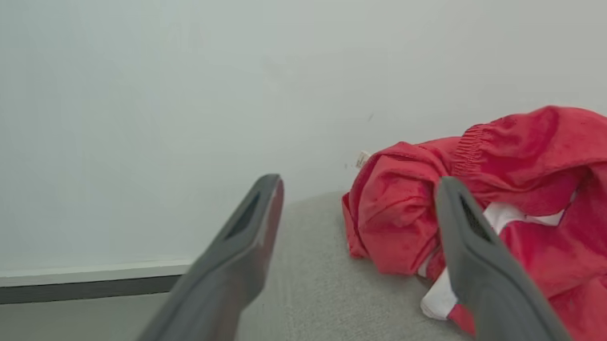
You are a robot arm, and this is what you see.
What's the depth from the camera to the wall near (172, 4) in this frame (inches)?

It's roughly 22.5 inches from the lens.

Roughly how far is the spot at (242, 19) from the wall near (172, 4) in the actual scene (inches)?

It's about 3.7 inches.

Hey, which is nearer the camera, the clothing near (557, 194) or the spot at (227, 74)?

The nearer one is the clothing near (557, 194).

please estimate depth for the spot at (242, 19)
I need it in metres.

Approximately 0.588 metres.

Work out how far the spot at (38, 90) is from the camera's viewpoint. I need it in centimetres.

Estimated at 61.0 centimetres.

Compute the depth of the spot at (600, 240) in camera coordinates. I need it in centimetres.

I'd say 20.9 centimetres.

